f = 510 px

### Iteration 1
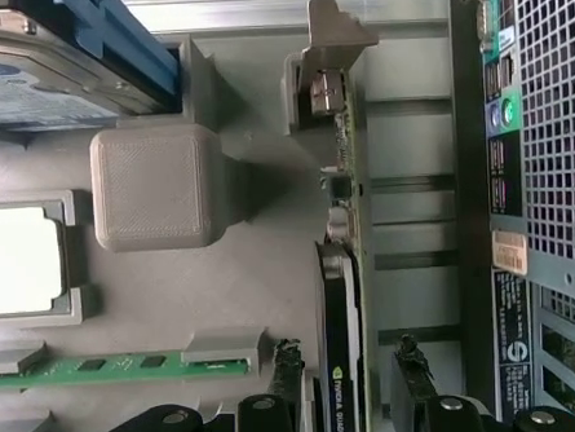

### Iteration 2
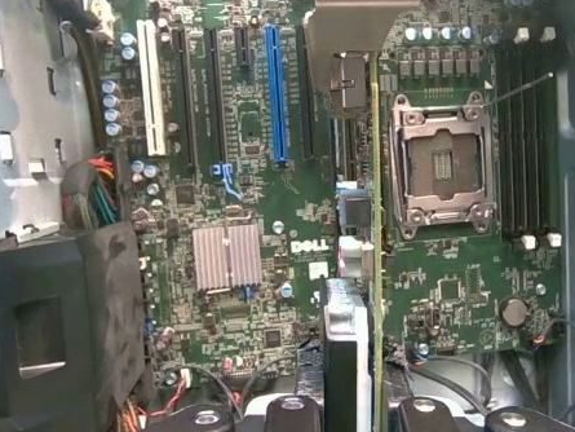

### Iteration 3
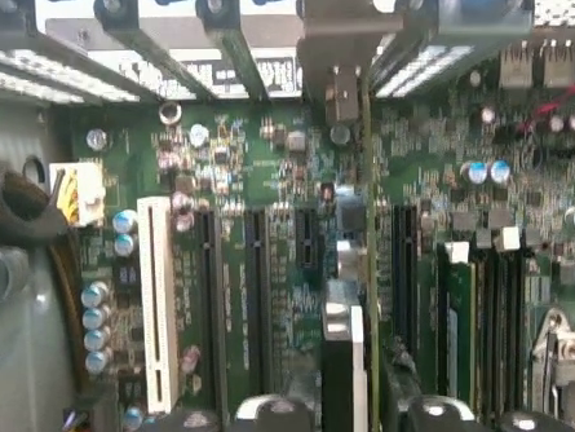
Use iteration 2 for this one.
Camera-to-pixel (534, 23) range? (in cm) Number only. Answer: 35.4
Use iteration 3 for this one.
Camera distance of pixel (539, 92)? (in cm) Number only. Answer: 20.3
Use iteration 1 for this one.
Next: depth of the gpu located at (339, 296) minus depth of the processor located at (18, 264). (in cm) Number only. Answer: -6.2
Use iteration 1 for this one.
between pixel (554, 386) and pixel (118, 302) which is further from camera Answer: pixel (118, 302)
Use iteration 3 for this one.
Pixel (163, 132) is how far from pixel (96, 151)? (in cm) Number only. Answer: 2.9
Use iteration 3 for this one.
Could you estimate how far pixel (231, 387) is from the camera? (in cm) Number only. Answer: 22.2
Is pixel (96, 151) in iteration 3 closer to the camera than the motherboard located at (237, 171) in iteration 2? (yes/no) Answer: yes
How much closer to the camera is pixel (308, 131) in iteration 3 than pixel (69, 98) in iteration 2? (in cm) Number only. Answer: 9.7
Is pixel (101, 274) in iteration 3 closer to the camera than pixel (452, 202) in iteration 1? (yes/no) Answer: yes
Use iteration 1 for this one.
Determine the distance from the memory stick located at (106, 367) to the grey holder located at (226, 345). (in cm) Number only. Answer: 5.7
